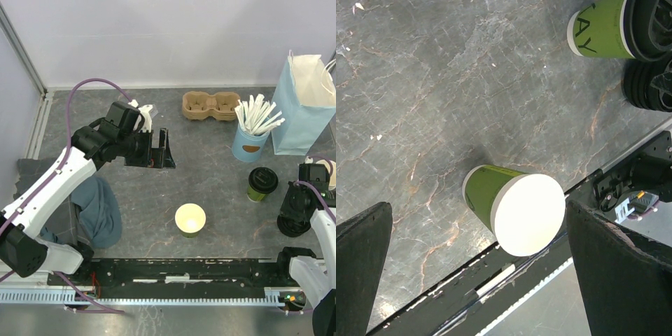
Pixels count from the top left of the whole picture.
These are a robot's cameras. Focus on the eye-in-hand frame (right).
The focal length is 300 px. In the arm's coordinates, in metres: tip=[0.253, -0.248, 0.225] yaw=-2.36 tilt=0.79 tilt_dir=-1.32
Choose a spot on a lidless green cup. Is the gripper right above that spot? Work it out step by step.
Lidless green cup: at (516, 211)
Where the gripper would land: (390, 148)
Error right in the image ~ 0.099 m
Error up in the image ~ -0.057 m
Image right, in the arm's axes = (cos(yaw), sin(yaw)) = (cos(-2.36), sin(-2.36)) = (-0.710, -0.704)
Image up, in the arm's axes = (-sin(yaw), cos(yaw)) = (0.704, -0.710)
Move = error right * image right + error up * image up = 0.099 * (-0.710, -0.704) + (-0.057) * (0.704, -0.710) = (-0.110, -0.029) m
Goal = tip + move = (0.253, -0.248) + (-0.110, -0.029) = (0.143, -0.277) m
Length of the move = sqrt((-0.110)**2 + (-0.029)**2) = 0.114 m
Lined up (within 0.02 m)? 0.114 >= 0.02, so no
